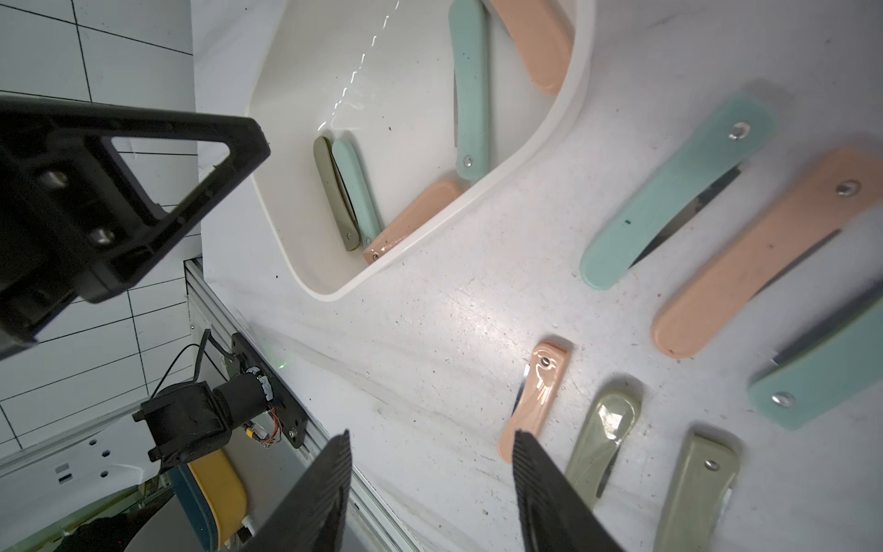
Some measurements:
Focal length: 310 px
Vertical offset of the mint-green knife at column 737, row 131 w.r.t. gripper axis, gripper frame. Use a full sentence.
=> Seen from the wrist camera, the mint-green knife at column 737, row 131 sits off the gripper axis vertically, at 8.1 centimetres up.
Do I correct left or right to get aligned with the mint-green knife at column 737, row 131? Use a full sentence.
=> For alignment with the mint-green knife at column 737, row 131, the direction of travel is right.
